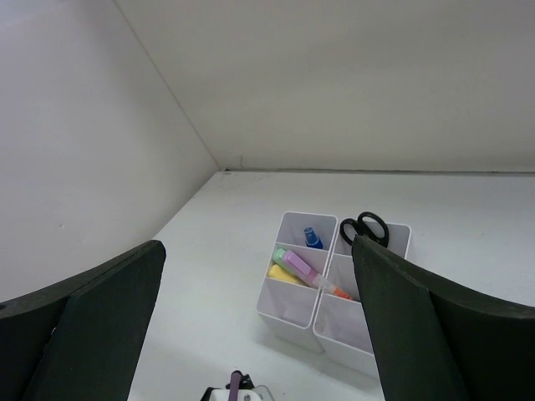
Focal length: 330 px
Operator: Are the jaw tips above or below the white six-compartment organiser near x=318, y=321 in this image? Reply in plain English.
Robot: The jaw tips appear above the white six-compartment organiser near x=318, y=321 in the image.
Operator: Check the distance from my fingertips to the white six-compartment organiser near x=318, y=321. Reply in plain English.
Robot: From the end effector fingertips to the white six-compartment organiser near x=318, y=321 it is 315 millimetres.
